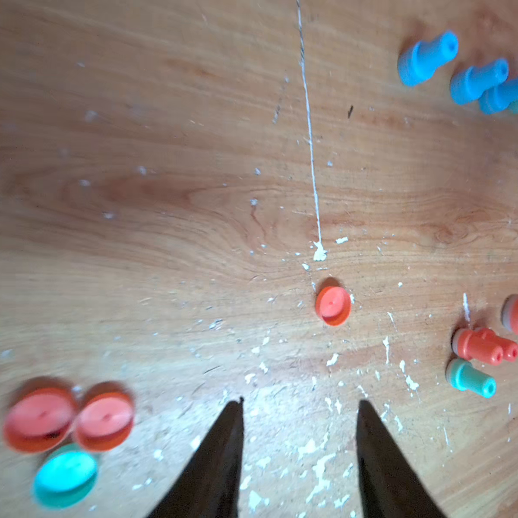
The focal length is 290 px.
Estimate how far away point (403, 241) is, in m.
0.248
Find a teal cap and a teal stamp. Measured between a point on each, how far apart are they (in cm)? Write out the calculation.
Teal cap: at (65, 475), depth ≈ 14.6 cm
Teal stamp: at (469, 377), depth ≈ 26.1 cm
Offset in the image plane ≈ 27.1 cm
Depth offset = 26.1 - 14.6 = 11.5 cm
Distance = sqrt(offset in the image plane^2 + depth offset^2) = sqrt(27.1^2 + 11.5^2) = 29.4 cm
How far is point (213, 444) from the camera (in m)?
0.075
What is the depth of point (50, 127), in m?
0.140
